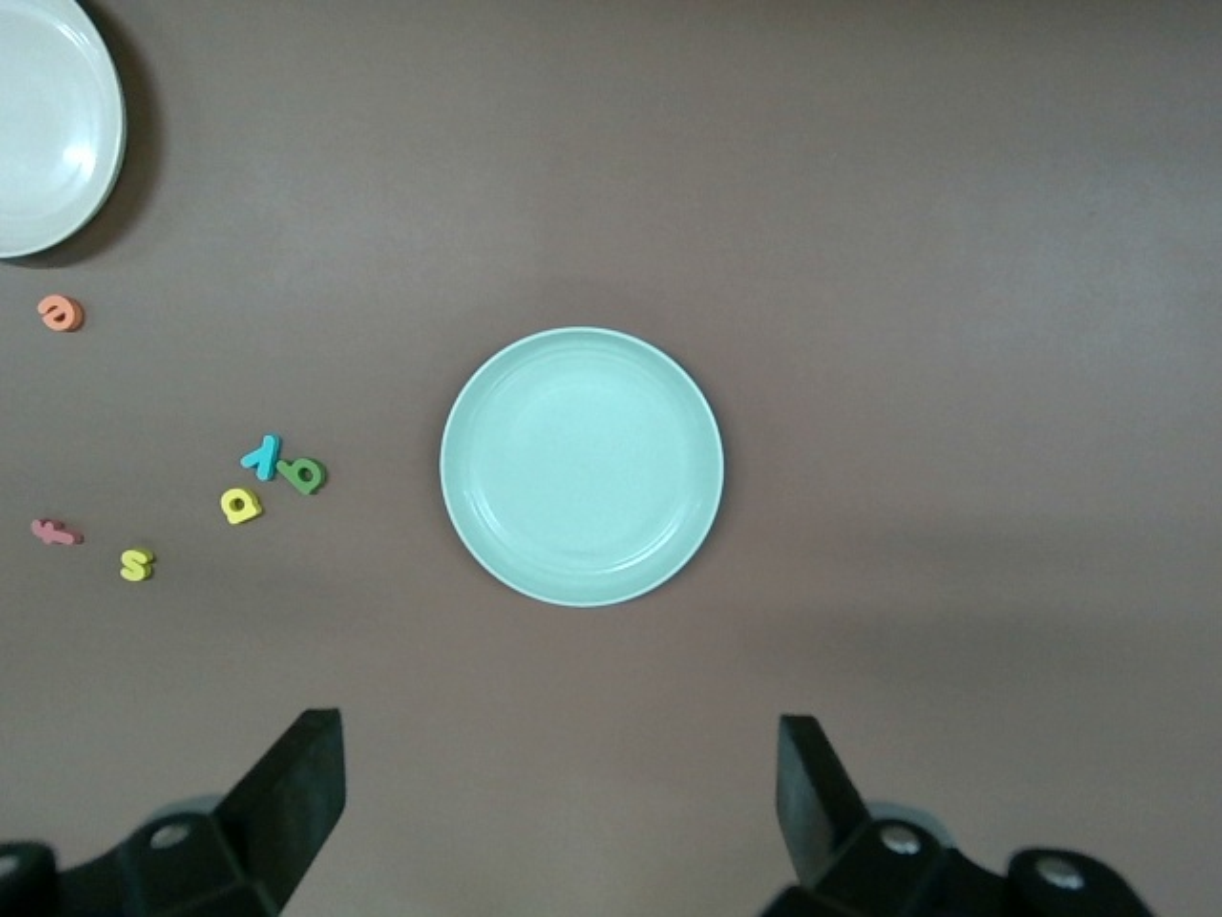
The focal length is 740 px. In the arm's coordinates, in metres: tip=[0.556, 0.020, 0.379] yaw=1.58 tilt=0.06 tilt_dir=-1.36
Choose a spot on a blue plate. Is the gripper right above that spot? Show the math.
Blue plate: pixel (583, 469)
Going straight down, the gripper lands at: (624, 477)
Error right in the image ≈ -0.030 m
Error up in the image ≈ 0.006 m
Image right, in the arm's axes = (cos(yaw), sin(yaw)) = (cos(1.58), sin(1.58)) = (-0.009, 1.000)
Image up, in the arm's axes = (-sin(yaw), cos(yaw)) = (-1.000, -0.009)
Move = error right · image right + error up · image up = -0.030 · (-0.009, 1.000) + 0.006 · (-1.000, -0.009) = (-0.006, -0.030) m
Target = tip + move = (0.556, 0.020) + (-0.006, -0.030) = (0.550, -0.010) m
Distance to move = √((-0.006)² + (-0.030)²) = 0.031 m
Lined up (within 0.02 m)? 0.031 ≥ 0.02, so no
